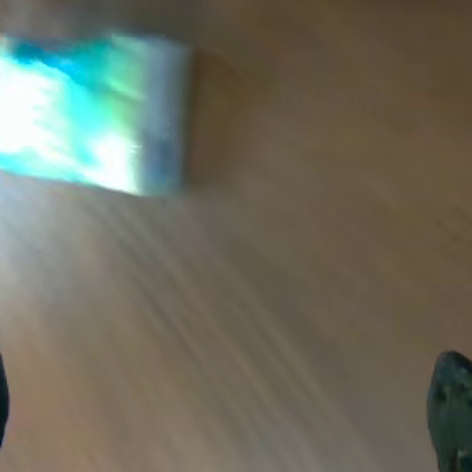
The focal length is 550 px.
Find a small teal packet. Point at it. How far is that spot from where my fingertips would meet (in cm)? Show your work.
Where the fingertips would meet: at (213, 379), depth: about 9.5 cm
Small teal packet: at (82, 102), depth: about 18.3 cm
Ahead = object depth - fingertip depth = 18.3 - 9.5 = 8.8 cm
Right of the fingertips: about -4.4 cm
Down from the fingertips: about -6.0 cm
Distance = sqrt(ahead^2 + right^2 + down^2) = sqrt(8.8^2 + (-4.4)^2 + (-6.0)^2) = 11.5 cm
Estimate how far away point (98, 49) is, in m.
0.182
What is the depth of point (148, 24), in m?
0.211
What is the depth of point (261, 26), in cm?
18.9
